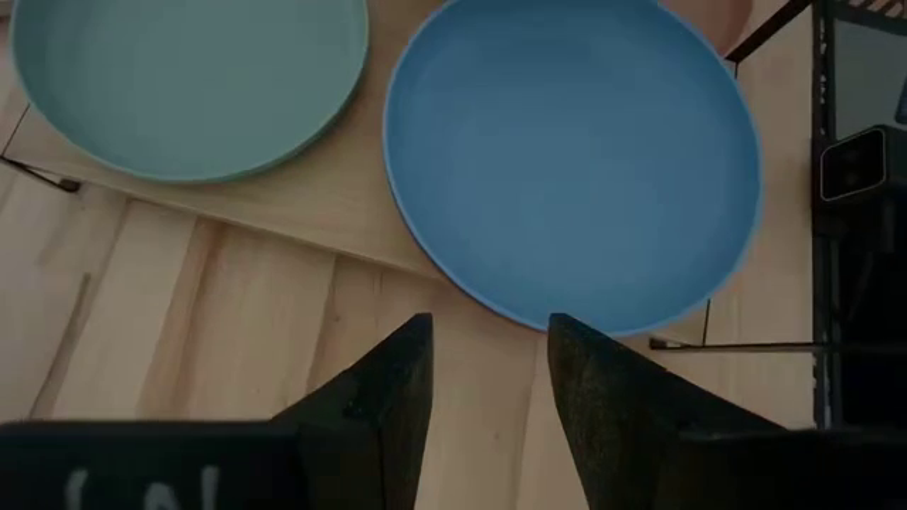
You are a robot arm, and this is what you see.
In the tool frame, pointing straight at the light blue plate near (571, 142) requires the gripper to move up.
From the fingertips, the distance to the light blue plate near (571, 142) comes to 17.6 centimeters.
